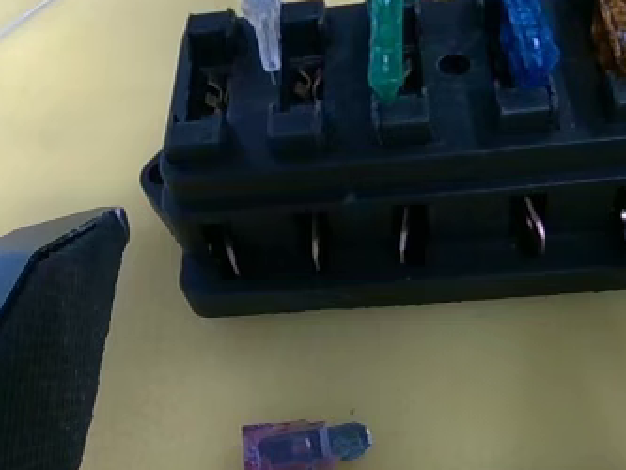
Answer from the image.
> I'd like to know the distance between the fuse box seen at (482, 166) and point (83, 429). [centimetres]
6.3
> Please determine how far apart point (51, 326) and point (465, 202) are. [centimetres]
6.0
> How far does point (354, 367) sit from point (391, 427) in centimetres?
1.1
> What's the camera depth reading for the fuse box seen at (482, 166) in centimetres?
10.5
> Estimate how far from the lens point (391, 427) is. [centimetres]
11.4
